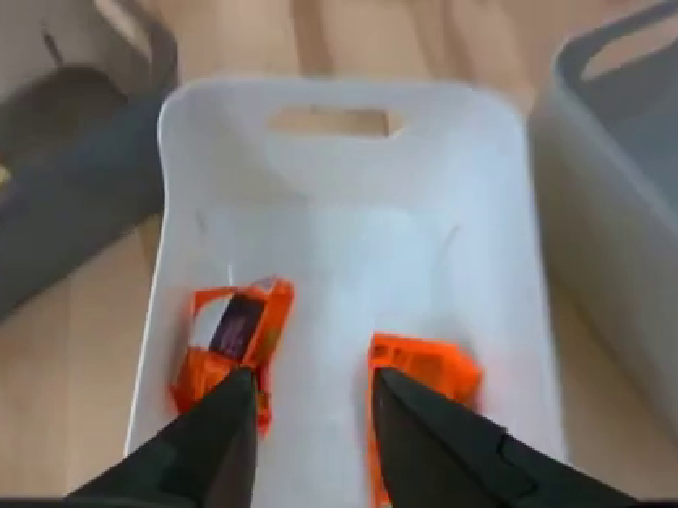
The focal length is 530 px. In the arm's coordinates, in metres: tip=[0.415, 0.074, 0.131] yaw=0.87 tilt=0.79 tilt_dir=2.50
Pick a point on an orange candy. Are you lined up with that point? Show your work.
Orange candy: pixel (231, 331)
Spot straight below the gripper: (312, 467)
Gap right in the picture ≈ -0.032 m
Gap up in the picture ≈ 0.050 m
Picture right, in the arm's axes = (cos(yaw), sin(yaw)) = (cos(0.87), sin(0.87)) = (0.645, 0.764)
Picture up, in the arm's axes = (-sin(yaw), cos(yaw)) = (-0.764, 0.645)
Move = gap right × picture right + gap up × picture up = -0.032 × (0.645, 0.764) + 0.050 × (-0.764, 0.645) = (-0.059, 0.008) m
Goal = tip + move = (0.415, 0.074) + (-0.059, 0.008) = (0.356, 0.082) m
Distance to move = √((-0.059)² + 0.008²) = 0.060 m
Lined up (within 0.02 m)? 0.060 ≥ 0.02, so no
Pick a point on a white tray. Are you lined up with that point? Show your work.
White tray: pixel (443, 193)
Spot straight below the gripper: (312, 467)
Gap right in the picture ≈ 0.066 m
Gap up in the picture ≈ 0.121 m
Picture right, in the arm's axes = (cos(yaw), sin(yaw)) = (cos(0.87), sin(0.87)) = (0.645, 0.764)
Picture up, in the arm's axes = (-sin(yaw), cos(yaw)) = (-0.764, 0.645)
Move = gap right × picture right + gap up × picture up = 0.066 × (0.645, 0.764) + 0.121 × (-0.764, 0.645) = (-0.050, 0.128) m
Goal = tip + move = (0.415, 0.074) + (-0.050, 0.128) = (0.365, 0.202) m
Distance to move = √((-0.050)² + 0.128²) = 0.137 m
Lined up (within 0.02 m)? 0.137 ≥ 0.02, so no
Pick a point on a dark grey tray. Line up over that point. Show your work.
Dark grey tray: pixel (54, 132)
Spot straight below the gripper: (312, 467)
Gap right in the picture ≈ -0.141 m
Gap up in the picture ≈ 0.182 m
Picture right, in the arm's axes = (cos(yaw), sin(yaw)) = (cos(0.87), sin(0.87)) = (0.645, 0.764)
Picture up, in the arm's axes = (-sin(yaw), cos(yaw)) = (-0.764, 0.645)
Move = gap right × picture right + gap up × picture up = -0.141 × (0.645, 0.764) + 0.182 × (-0.764, 0.645) = (-0.230, 0.010) m
Goal = tip + move = (0.415, 0.074) + (-0.230, 0.010) = (0.185, 0.084) m
Distance to move = √((-0.230)² + 0.010²) = 0.230 m
Already lined up (within 0.02 m)? 0.230 ≥ 0.02, so no
